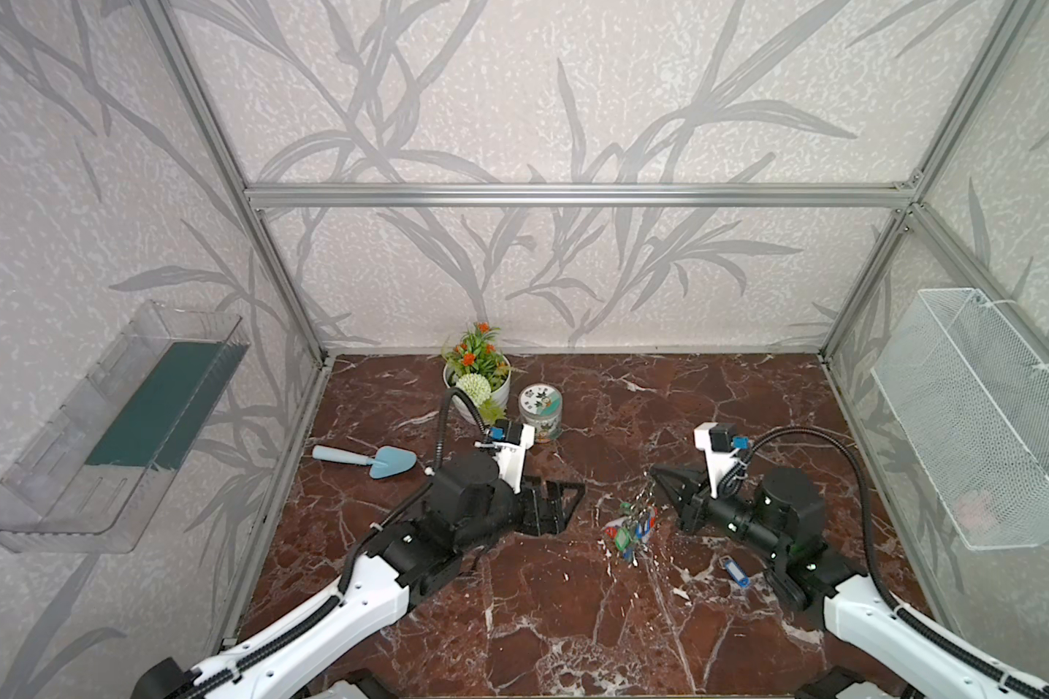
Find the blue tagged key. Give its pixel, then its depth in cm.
(730, 567), 91.1 cm
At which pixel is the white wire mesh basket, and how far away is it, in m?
(1006, 470), 0.782 m
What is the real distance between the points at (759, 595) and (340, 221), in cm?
100.8
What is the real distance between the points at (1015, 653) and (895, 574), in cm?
17.4
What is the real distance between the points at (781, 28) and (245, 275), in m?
0.994
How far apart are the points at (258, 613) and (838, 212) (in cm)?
124.8
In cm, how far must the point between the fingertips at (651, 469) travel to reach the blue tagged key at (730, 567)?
27.5
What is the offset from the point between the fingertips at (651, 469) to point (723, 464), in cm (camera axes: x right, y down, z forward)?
7.4, -1.8, -9.4
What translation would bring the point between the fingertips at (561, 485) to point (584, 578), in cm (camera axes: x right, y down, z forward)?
4.1, 17.7, 13.3
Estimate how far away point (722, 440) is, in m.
0.666
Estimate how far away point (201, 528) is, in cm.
88.0
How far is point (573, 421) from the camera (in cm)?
112.0
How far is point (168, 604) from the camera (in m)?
0.800
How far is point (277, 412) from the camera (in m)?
1.141
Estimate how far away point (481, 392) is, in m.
0.970
